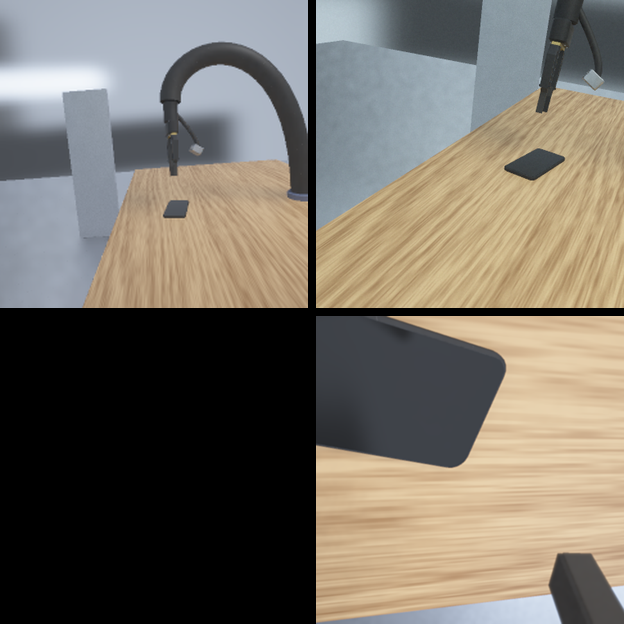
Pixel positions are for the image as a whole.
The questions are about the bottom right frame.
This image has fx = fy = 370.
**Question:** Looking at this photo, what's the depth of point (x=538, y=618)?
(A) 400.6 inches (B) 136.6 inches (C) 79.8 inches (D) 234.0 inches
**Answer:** (C) 79.8 inches

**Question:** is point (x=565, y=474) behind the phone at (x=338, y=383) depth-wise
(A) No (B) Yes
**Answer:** (B) Yes

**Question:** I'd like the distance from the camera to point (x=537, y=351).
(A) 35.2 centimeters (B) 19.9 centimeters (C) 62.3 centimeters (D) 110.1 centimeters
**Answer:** (B) 19.9 centimeters

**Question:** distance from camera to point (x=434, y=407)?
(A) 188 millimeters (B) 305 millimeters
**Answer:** (A) 188 millimeters

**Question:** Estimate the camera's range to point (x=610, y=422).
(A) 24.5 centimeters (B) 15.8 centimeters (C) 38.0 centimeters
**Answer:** (A) 24.5 centimeters

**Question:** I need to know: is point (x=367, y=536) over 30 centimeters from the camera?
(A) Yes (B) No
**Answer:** (B) No

